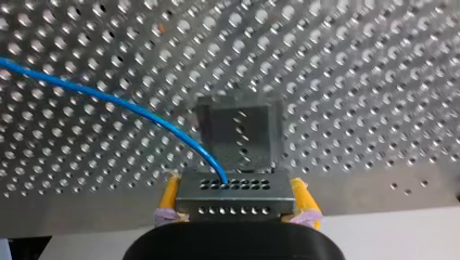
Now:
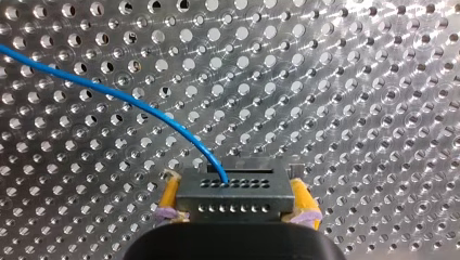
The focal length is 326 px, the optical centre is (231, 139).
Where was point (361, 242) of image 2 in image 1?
[360, 160]
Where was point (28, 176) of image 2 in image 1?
[49, 119]
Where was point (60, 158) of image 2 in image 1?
[73, 102]
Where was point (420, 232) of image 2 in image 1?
[417, 149]
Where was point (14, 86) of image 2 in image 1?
[19, 36]
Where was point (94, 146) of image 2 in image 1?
[102, 88]
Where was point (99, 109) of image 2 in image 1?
[100, 53]
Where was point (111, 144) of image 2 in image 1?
[117, 85]
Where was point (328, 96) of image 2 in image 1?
[322, 21]
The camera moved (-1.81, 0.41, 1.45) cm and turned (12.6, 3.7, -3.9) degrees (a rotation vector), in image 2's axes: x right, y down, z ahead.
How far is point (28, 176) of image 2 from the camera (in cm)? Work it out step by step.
In image 1: (49, 119)
Lens distortion: small
Without the rotation = (49, 119) rotated by (-12.6, -3.7, 3.9) degrees = (18, 178)
Parallax in x = 18 - 28 = -10 px
Pixels from centre = 18 - 231 = -213 px
Depth = (focal length · move right - pixels from centre · move ahead) / parallax = (326 · (-1.81) - (-213) · 1.45) / (-10) = (-590.06 - (-308.85)) / (-10) = -281.21 / (-10) = 28.1 cm
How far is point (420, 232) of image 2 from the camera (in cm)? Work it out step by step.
In image 1: (417, 149)
Lens distortion: small
Without the rotation = (417, 149) rotated by (-12.6, -3.7, 3.9) degrees = (392, 233)
Parallax in x = 392 - 420 = -28 px
Pixels from centre = 392 - 231 = 161 px
Depth = (focal length · move right - pixels from centre · move ahead) / parallax = (326 · (-1.81) - 161 · 1.45) / (-28) = (-590.06 - 233.45) / (-28) = -823.51 / (-28) = 29.4 cm
